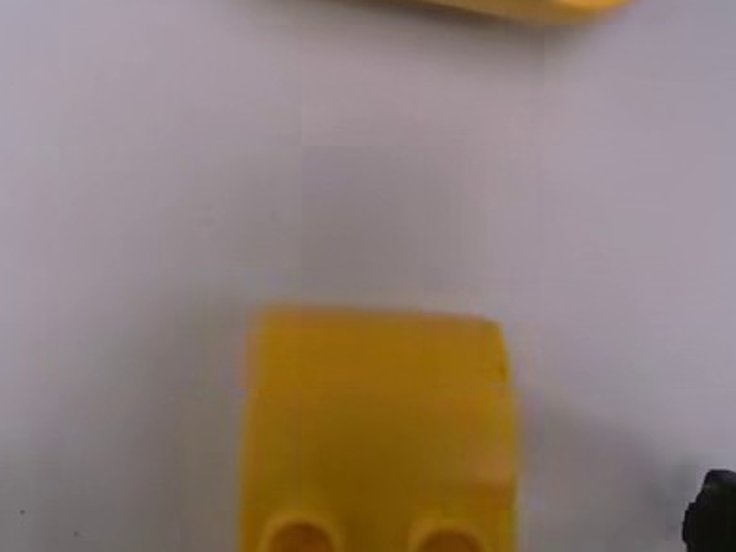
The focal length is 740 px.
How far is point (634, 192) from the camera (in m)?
0.102
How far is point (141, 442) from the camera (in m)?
0.106
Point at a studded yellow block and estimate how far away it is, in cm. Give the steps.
Location: (380, 496)
Edges: (237, 499), (516, 503)
Apparent size = sqrt((516 - 237)^2 + (503 - 499)^2) = 279 px
Physical size ≈ 3.1 cm
Distance from the camera = focal length * physical size / apparent size = 740 * 3.1 / 279 = 8.2 cm
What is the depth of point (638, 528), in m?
0.104
